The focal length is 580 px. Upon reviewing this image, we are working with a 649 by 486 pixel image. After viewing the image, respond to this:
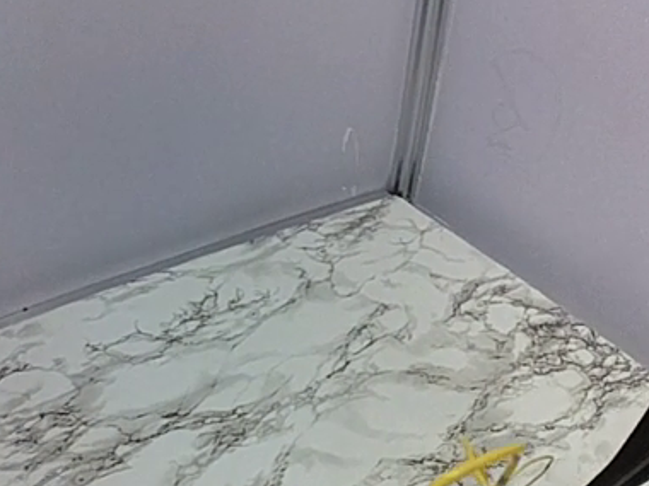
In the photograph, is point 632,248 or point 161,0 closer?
point 161,0

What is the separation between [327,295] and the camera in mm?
607

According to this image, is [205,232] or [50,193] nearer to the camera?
[50,193]

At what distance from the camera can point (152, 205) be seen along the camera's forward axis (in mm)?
617

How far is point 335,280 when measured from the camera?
0.630 m

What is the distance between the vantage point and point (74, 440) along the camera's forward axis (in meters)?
0.423

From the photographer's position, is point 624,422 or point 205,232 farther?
point 205,232

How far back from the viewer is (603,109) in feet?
1.885

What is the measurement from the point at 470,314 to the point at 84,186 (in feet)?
1.389

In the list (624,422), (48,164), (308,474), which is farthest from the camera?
(48,164)

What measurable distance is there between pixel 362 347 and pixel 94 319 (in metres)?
0.270

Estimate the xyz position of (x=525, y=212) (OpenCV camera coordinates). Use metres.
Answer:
(0.253, -0.042, 0.702)

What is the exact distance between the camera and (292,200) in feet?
2.444

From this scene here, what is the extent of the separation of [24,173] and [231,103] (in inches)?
9.13

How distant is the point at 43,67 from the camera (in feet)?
1.527

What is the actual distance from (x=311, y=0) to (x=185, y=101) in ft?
0.592

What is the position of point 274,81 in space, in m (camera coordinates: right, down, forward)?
(-0.056, -0.184, 0.635)

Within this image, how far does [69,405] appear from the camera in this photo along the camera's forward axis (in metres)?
0.453

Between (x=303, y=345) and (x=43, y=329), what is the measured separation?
0.860 ft

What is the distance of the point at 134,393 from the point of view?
474 mm

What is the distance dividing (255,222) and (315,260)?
0.365 feet

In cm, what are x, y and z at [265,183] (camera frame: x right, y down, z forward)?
(-7.2, -7.3, 70.2)

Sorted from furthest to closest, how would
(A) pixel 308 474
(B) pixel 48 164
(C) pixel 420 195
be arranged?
(C) pixel 420 195, (B) pixel 48 164, (A) pixel 308 474
